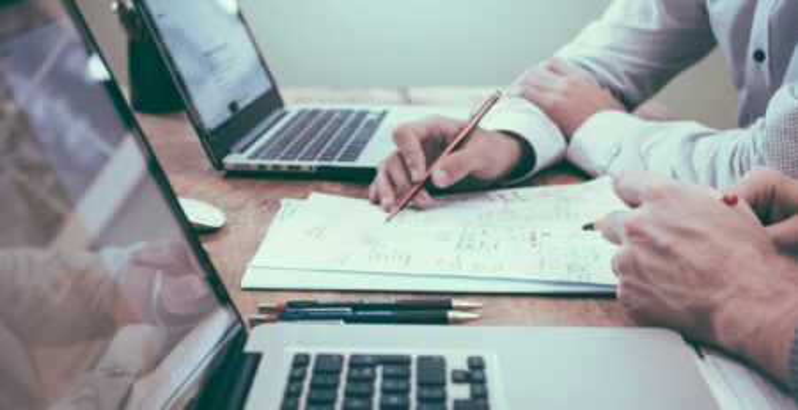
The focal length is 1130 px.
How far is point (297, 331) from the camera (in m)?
0.696
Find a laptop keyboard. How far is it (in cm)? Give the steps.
Position in the image: (321, 137)
Opposite edges: (249, 157), (382, 119)
Size in pixels = √((382 − 249)² + (157 − 119)²) = 138 px
Real size ≈ 13.0 cm
Distance = focal length × real size ÷ size in pixels = 1130 × 13.0 ÷ 138 = 106.4 cm
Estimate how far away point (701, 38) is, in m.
1.199
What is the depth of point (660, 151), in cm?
96.5
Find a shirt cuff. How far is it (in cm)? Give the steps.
Position in the image: (527, 130)
Opposite edges: (497, 103), (561, 158)
Size in pixels = √((561 − 497)² + (158 − 103)²) = 84 px
Real size ≈ 7.7 cm
Distance = focal length × real size ÷ size in pixels = 1130 × 7.7 ÷ 84 = 103.6 cm
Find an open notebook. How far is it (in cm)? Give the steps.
Position in the image: (444, 245)
Opposite edges: (252, 260), (610, 245)
Size in pixels = √((610 − 252)² + (260 − 245)²) = 358 px
Real size ≈ 26.0 cm
Distance = focal length × real size ÷ size in pixels = 1130 × 26.0 ÷ 358 = 82.1 cm
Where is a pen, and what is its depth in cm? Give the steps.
Position in the image: (369, 316)
Opposite edges: (250, 316), (477, 316)
Size in pixels = 477 − 250 = 227 px
Real size ≈ 14.6 cm
Distance = focal length × real size ÷ size in pixels = 1130 × 14.6 ÷ 227 = 72.7 cm
